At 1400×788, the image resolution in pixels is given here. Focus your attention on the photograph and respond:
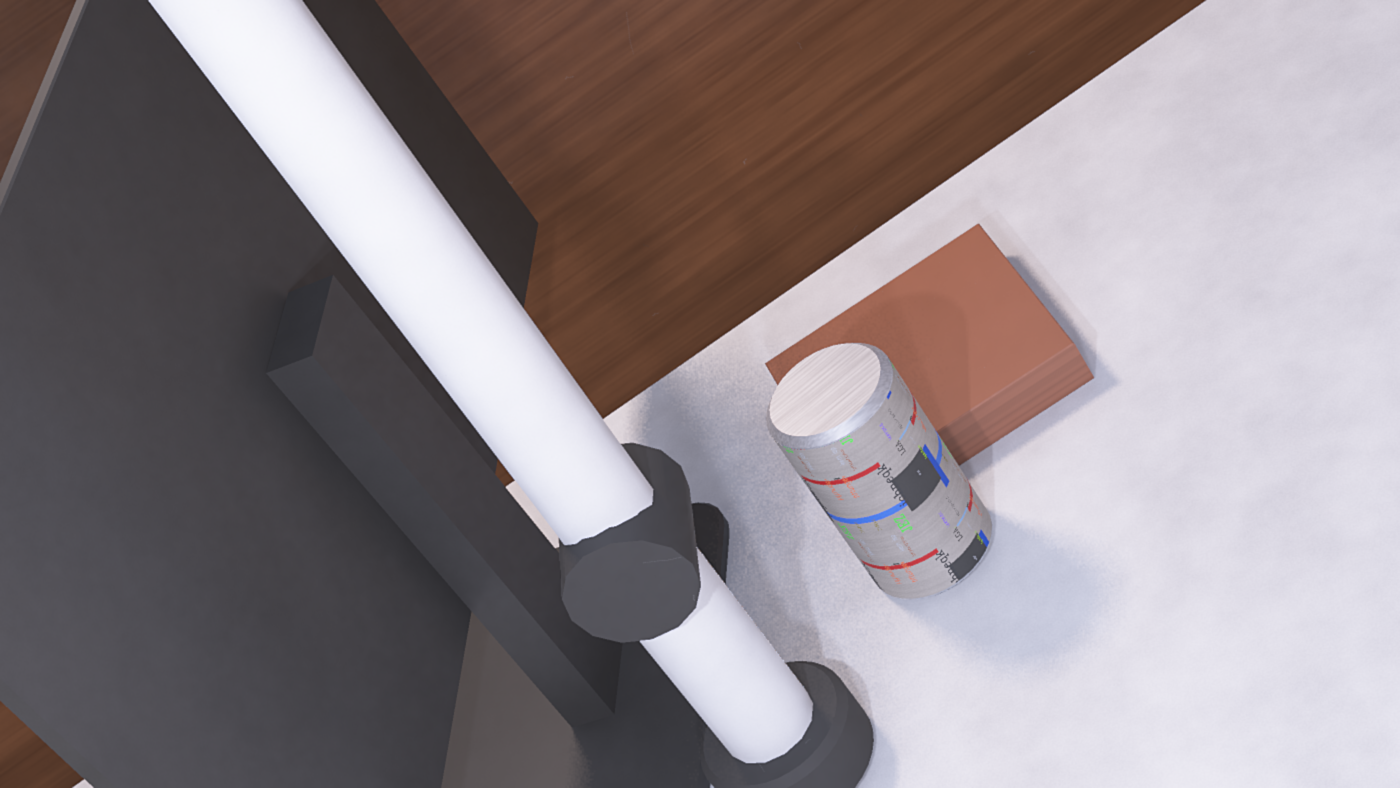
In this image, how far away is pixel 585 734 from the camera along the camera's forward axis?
4.261 ft

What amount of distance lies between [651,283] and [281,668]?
0.653 meters

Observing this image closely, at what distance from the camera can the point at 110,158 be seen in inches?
43.13

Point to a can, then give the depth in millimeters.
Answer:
[879,470], 1200 millimeters

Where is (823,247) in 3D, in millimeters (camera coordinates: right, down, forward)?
(83, -98, 1727)

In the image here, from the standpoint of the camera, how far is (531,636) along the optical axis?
126.1cm

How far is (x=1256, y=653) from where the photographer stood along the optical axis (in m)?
1.133

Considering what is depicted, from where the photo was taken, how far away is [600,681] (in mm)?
1296

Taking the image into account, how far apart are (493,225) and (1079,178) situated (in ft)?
1.065

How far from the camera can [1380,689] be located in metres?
1.087

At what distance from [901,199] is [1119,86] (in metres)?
0.284

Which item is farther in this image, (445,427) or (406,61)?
(406,61)

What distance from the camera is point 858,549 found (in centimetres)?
124.5

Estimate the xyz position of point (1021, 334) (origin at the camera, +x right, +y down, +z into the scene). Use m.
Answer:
(0.164, -0.030, 1.317)

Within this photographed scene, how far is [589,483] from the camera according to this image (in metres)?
1.075

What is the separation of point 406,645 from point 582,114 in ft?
1.719

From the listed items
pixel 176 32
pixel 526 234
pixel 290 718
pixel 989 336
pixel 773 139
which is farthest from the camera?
pixel 773 139

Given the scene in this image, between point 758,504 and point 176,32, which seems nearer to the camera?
point 176,32
